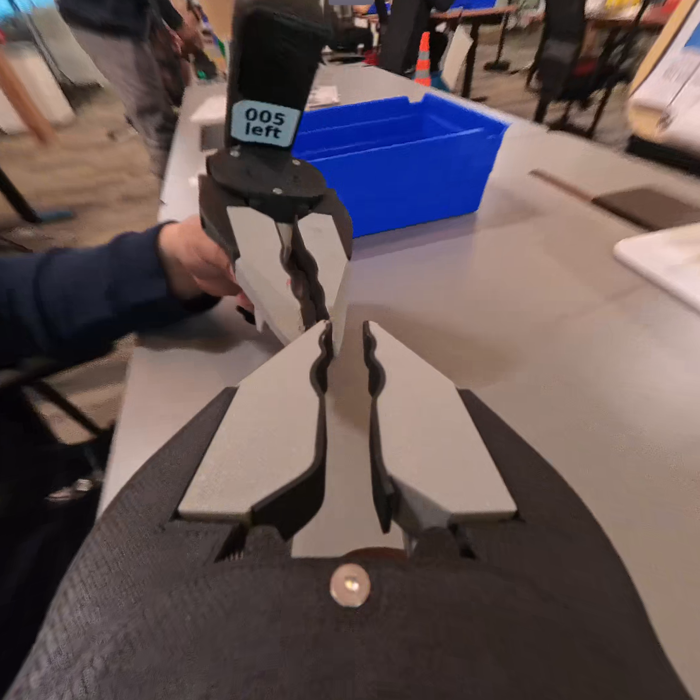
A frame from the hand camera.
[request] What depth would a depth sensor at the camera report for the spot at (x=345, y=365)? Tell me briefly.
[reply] Roughly 0.287 metres.
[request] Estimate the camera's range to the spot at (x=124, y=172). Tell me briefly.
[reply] That's 3.086 metres.
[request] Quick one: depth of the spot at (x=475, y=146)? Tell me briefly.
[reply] Approximately 0.385 metres.
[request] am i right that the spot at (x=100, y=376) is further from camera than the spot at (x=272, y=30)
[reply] yes
